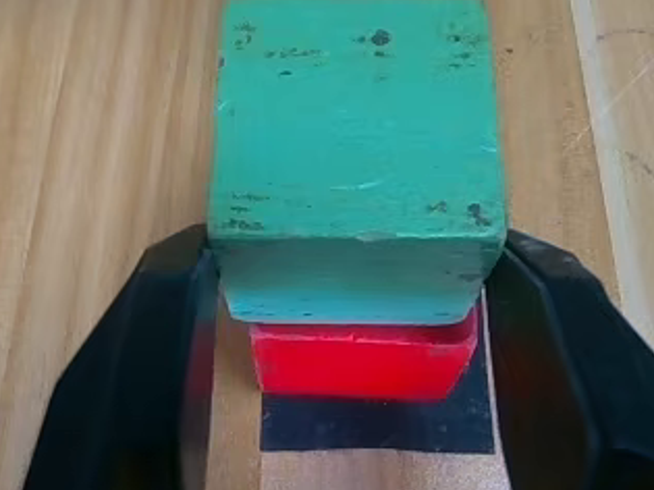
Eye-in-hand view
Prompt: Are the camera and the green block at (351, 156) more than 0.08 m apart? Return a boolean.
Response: true

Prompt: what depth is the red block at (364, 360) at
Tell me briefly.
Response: About 0.151 m from the camera.

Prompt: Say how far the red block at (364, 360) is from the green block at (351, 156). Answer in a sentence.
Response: It's about 0.055 m.

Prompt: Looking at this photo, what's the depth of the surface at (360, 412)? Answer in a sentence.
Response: That's 0.175 m.

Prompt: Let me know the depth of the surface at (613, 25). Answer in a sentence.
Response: That's 0.224 m.

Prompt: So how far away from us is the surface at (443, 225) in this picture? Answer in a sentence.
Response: It's 0.103 m away.

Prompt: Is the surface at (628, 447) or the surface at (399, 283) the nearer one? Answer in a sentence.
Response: The nearer one is the surface at (628, 447).

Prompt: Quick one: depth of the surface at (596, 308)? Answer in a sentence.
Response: The depth is 0.097 m.

